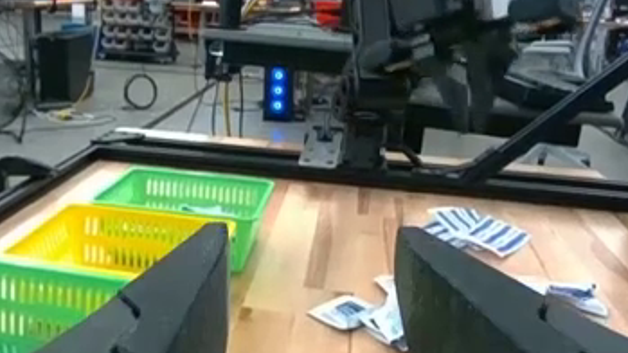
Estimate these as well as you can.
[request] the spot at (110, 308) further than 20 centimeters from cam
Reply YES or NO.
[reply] NO.
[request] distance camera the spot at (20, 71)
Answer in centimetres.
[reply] 368.9
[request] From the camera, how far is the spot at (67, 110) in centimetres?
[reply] 394.3
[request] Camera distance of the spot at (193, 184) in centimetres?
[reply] 59.8
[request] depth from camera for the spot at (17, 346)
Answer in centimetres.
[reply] 39.1
